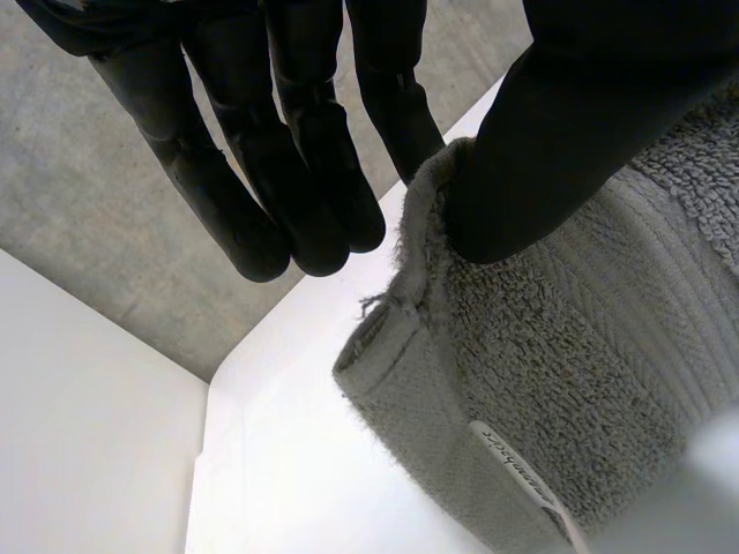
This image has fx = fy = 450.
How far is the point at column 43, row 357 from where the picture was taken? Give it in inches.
~16.9 inches
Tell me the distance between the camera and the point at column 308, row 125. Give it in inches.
~5.3 inches
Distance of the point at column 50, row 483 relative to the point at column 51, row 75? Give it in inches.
~16.1 inches
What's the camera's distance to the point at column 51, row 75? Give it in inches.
~18.9 inches
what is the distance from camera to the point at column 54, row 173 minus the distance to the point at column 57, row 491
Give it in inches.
~6.8 inches
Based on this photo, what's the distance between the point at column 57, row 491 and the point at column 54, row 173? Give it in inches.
~13.7 inches
